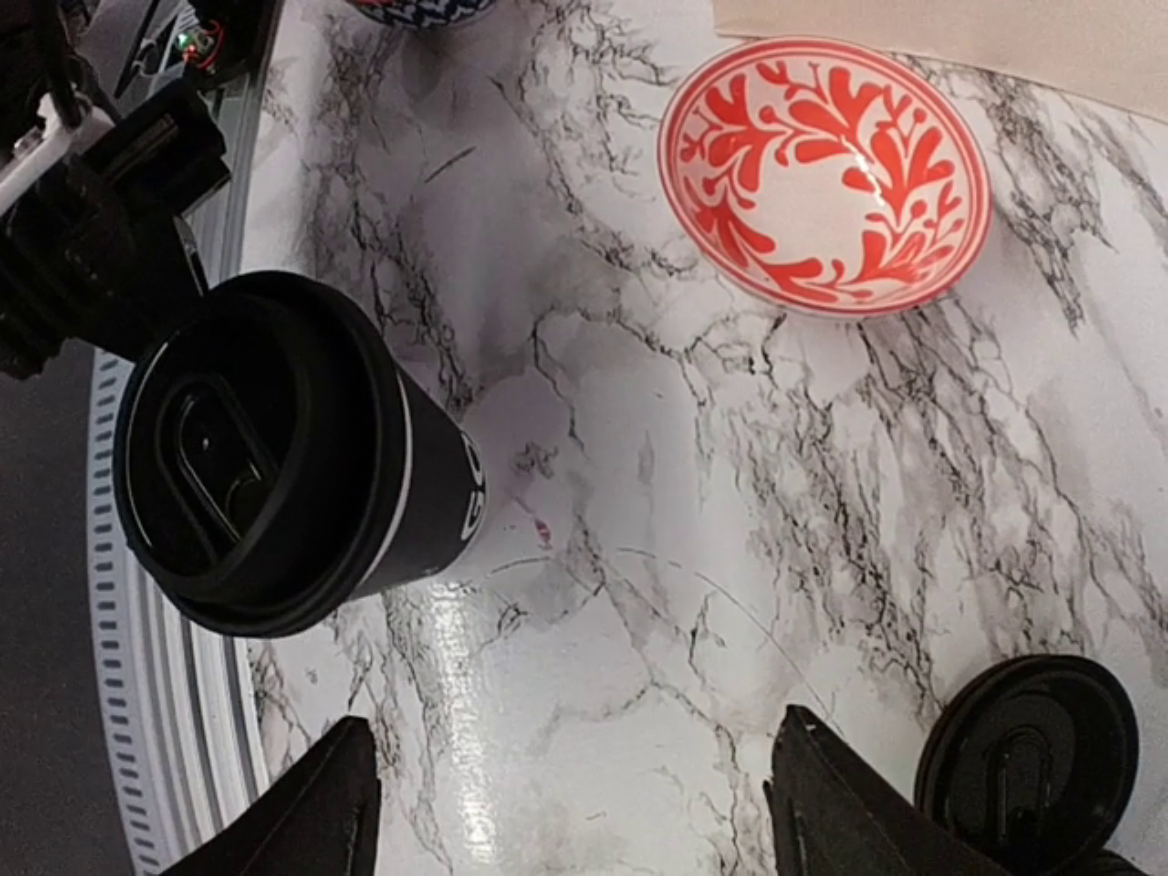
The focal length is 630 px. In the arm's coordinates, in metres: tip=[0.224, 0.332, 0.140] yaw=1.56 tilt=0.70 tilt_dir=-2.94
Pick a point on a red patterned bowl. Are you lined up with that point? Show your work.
Red patterned bowl: pixel (825, 174)
Where the gripper would land, going straight down: (637, 657)
Gap right in the image ≈ 0.086 m
Gap up in the image ≈ 0.180 m
Image right, in the arm's axes = (cos(yaw), sin(yaw)) = (cos(1.56), sin(1.56)) = (0.011, 1.000)
Image up, in the arm's axes = (-sin(yaw), cos(yaw)) = (-1.000, 0.011)
Move = gap right × image right + gap up × image up = 0.086 × (0.011, 1.000) + 0.180 × (-1.000, 0.011) = (-0.179, 0.088) m
New position = tip + move = (0.224, 0.332) + (-0.179, 0.088) = (0.045, 0.420) m
Distance to move = √((-0.179)² + 0.088²) = 0.199 m
Lined up (within 0.02 m)? 0.199 ≥ 0.02, so no
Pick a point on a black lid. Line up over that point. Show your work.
Black lid: pixel (261, 424)
Where the gripper would land, going straight down: (637, 657)
Gap right in the image ≈ -0.080 m
Gap up in the image ≈ 0.065 m
Image right, in the arm's axes = (cos(yaw), sin(yaw)) = (cos(1.56), sin(1.56)) = (0.011, 1.000)
Image up, in the arm's axes = (-sin(yaw), cos(yaw)) = (-1.000, 0.011)
Move = gap right × image right + gap up × image up = -0.080 × (0.011, 1.000) + 0.065 × (-1.000, 0.011) = (-0.066, -0.079) m
New position = tip + move = (0.224, 0.332) + (-0.066, -0.079) = (0.158, 0.253) m
Distance to move = √((-0.066)² + (-0.079)²) = 0.103 m
Lined up before moving (within 0.02 m)? 0.103 ≥ 0.02, so no
